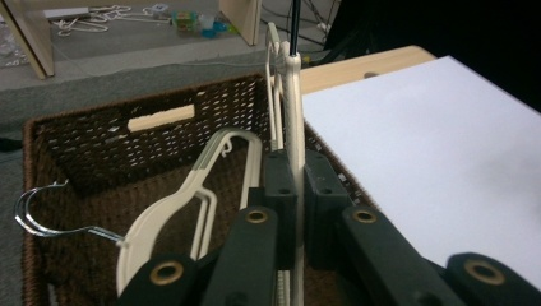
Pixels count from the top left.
Question: Give a pixel on the basket, and its distance along the optical axis in millimeters.
Answer: [82, 134], 298 millimetres

Question: Is the spot at pixel [31, 162] less than 500 millimetres out from the lens?
Answer: Yep.

Question: metal hook visible?
Answer: Yep.

